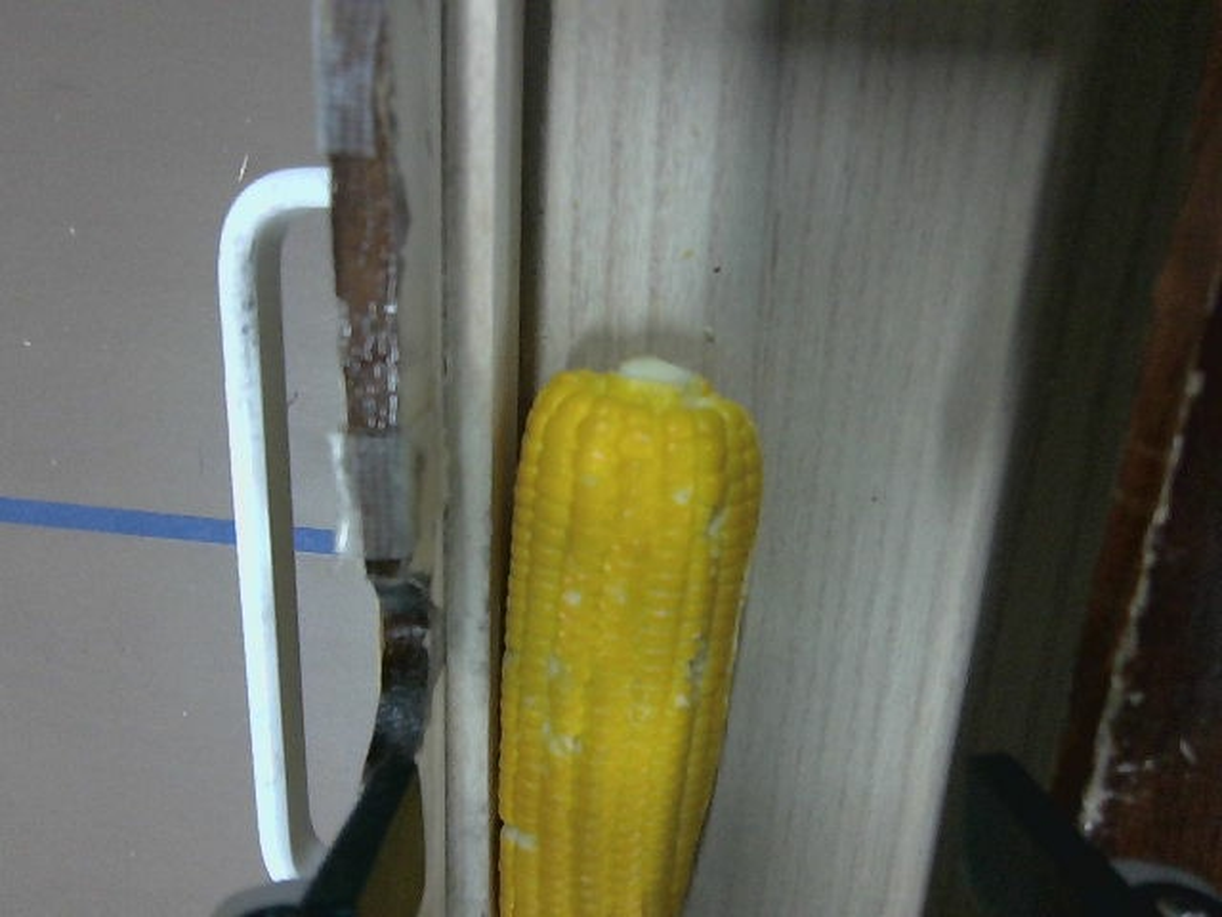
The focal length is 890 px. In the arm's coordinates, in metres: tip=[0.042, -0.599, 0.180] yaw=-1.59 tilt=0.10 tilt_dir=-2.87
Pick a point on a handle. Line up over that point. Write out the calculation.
Handle: at (281, 195)
Going straight down, the gripper lands at: (676, 732)
Error right in the picture ≈ -0.073 m
Error up in the picture ≈ 0.106 m
Picture right, in the arm's axes = (cos(yaw), sin(yaw)) = (cos(-1.59), sin(-1.59)) = (-0.019, -1.000)
Picture up, in the arm's axes = (-sin(yaw), cos(yaw)) = (1.000, -0.019)
Move = error right × picture right + error up × picture up = -0.073 × (-0.019, -1.000) + 0.106 × (1.000, -0.019) = (0.107, 0.071) m
Target = tip + move = (0.042, -0.599) + (0.107, 0.071) = (0.149, -0.528) m
Distance to move = √(0.107² + 0.071²) = 0.128 m
Lined up to begin with (within 0.02 m)? 0.128 ≥ 0.02, so no
